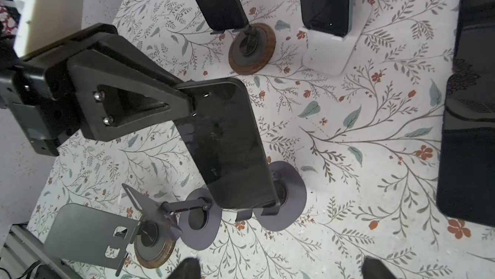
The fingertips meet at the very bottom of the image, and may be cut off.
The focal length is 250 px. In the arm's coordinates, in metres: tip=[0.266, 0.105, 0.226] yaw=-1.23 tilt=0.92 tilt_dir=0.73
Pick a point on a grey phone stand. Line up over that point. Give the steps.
Grey phone stand: pixel (289, 200)
Spot straight below the gripper: (365, 245)
Gap right in the picture ≈ -0.091 m
Gap up in the picture ≈ 0.050 m
Picture right, in the arm's axes = (cos(yaw), sin(yaw)) = (cos(-1.23), sin(-1.23)) = (0.334, -0.942)
Picture up, in the arm's axes = (-sin(yaw), cos(yaw)) = (0.942, 0.334)
Move = gap right × picture right + gap up × picture up = -0.091 × (0.334, -0.942) + 0.050 × (0.942, 0.334) = (0.017, 0.102) m
Goal = tip + move = (0.266, 0.105) + (0.017, 0.102) = (0.283, 0.207) m
Distance to move = √(0.017² + 0.102²) = 0.103 m
Lined up before the move (within 0.02 m)? 0.103 ≥ 0.02, so no
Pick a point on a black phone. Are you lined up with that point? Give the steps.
Black phone: pixel (233, 146)
Spot straight below the gripper: (365, 245)
Gap right in the picture ≈ -0.080 m
Gap up in the picture ≈ 0.078 m
Picture right, in the arm's axes = (cos(yaw), sin(yaw)) = (cos(-1.23), sin(-1.23)) = (0.334, -0.942)
Picture up, in the arm's axes = (-sin(yaw), cos(yaw)) = (0.942, 0.334)
Move = gap right × picture right + gap up × picture up = -0.080 × (0.334, -0.942) + 0.078 × (0.942, 0.334) = (0.047, 0.101) m
Goal = tip + move = (0.266, 0.105) + (0.047, 0.101) = (0.313, 0.206) m
Distance to move = √(0.047² + 0.101²) = 0.111 m
Lined up (within 0.02 m)? 0.111 ≥ 0.02, so no
